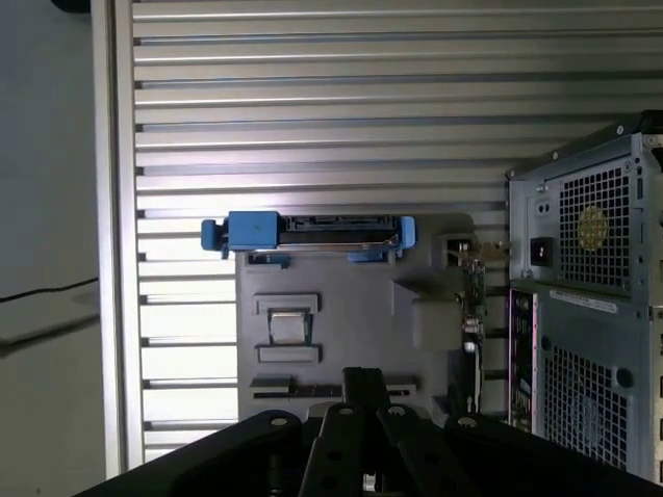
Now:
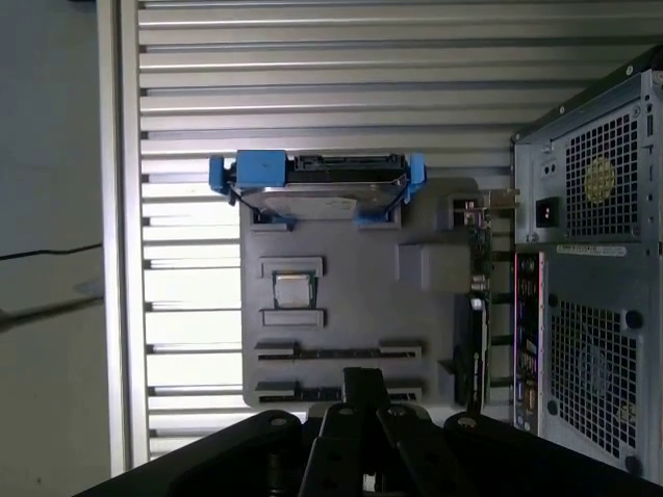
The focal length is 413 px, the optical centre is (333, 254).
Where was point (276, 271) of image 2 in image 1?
[271, 309]
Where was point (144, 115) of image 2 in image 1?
[139, 151]
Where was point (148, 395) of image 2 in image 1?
[144, 430]
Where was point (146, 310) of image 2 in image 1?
[142, 345]
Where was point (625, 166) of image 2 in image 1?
[616, 219]
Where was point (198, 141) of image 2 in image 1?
[193, 177]
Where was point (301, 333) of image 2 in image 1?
[296, 369]
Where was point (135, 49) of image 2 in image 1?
[131, 86]
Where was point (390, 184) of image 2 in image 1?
[382, 244]
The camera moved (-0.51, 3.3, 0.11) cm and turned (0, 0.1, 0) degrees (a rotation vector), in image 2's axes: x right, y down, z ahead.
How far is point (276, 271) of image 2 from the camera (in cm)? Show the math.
Match in image 1: (271, 309)
Lens distortion: small
Without the rotation = (271, 309) rotated by (0, -0.1, 0) degrees = (270, 309)
Shift in y = 309 - 271 = 38 px
Pixels from centre = 309 - 254 = 55 px
Depth = (focal length * move down - pixels from centre * move ahead) / shift = (413 * 3.3 - 55 * 0.11) / 38 = (1362.9 - 6.05) / 38 = 1356.85 / 38 = 35.7 cm
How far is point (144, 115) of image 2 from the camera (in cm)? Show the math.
Match in image 1: (139, 151)
Lens distortion: small
Without the rotation = (139, 151) rotated by (0, -0.1, 0) degrees = (138, 151)
Shift in y = 151 - 115 = 36 px
Pixels from centre = 151 - 254 = -103 px
Depth = (focal length * move down - pixels from centre * move ahead) / shift = (413 * 3.3 - (-103) * 0.11) / 36 = (1362.9 - (-11.33)) / 36 = 1374.23 / 36 = 38.2 cm
